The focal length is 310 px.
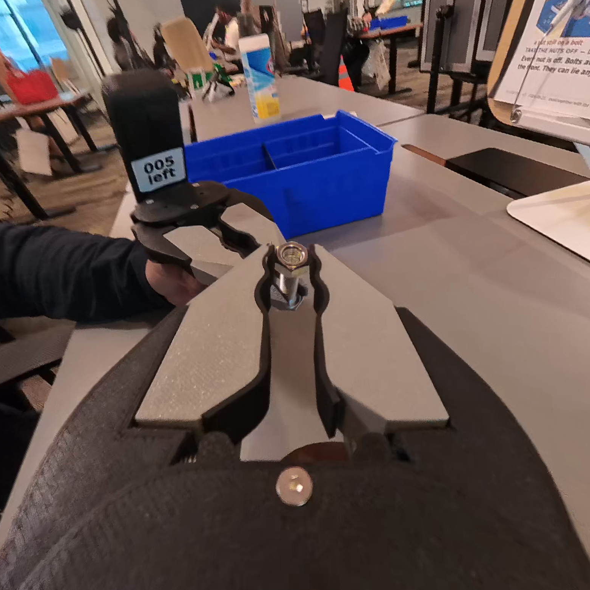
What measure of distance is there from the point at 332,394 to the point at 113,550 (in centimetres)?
4.5

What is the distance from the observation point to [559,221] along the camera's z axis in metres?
0.352

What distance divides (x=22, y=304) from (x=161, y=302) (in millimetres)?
186

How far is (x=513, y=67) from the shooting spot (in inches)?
11.94

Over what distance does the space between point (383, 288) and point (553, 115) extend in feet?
0.711

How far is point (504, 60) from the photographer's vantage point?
0.312 meters

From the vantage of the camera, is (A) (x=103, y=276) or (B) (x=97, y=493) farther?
(A) (x=103, y=276)

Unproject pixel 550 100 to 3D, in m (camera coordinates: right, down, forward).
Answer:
(0.237, -0.181, 0.274)

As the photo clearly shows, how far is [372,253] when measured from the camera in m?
0.369

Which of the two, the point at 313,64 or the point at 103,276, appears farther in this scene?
the point at 313,64

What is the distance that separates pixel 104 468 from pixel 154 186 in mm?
232

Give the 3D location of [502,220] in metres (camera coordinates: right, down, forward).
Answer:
(0.259, -0.094, 0.378)

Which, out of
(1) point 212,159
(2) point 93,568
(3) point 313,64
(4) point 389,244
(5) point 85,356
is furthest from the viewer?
(3) point 313,64

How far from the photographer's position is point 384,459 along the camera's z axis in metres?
0.059

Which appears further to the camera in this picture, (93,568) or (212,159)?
(212,159)

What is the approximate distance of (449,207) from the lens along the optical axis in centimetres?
41.5

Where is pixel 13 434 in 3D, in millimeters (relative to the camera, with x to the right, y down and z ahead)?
(-330, 161, 367)

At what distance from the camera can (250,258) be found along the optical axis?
11.8 cm

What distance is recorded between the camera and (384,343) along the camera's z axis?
0.272 feet

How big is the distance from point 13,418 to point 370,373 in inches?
19.75

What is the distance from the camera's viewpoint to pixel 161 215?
21.8 centimetres

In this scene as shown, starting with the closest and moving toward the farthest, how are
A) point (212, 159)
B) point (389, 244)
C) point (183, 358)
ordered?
point (183, 358)
point (389, 244)
point (212, 159)

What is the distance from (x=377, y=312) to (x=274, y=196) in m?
0.304
